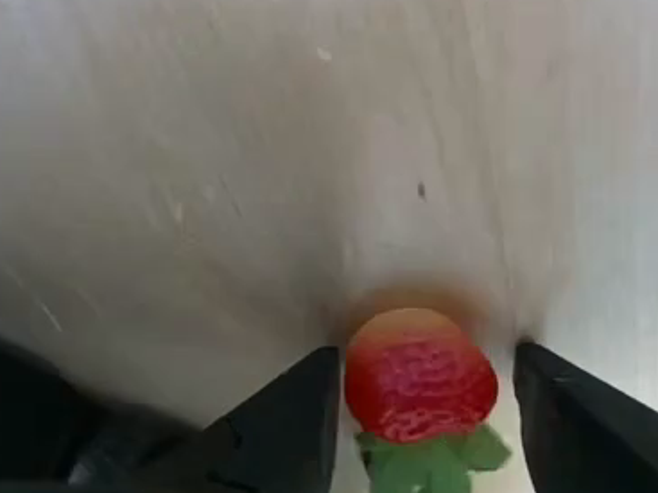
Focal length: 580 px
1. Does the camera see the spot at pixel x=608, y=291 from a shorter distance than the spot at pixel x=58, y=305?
yes
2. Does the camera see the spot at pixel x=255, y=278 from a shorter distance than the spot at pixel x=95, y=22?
no
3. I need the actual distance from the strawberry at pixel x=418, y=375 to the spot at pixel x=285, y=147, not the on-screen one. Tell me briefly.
Estimated: 4 centimetres.
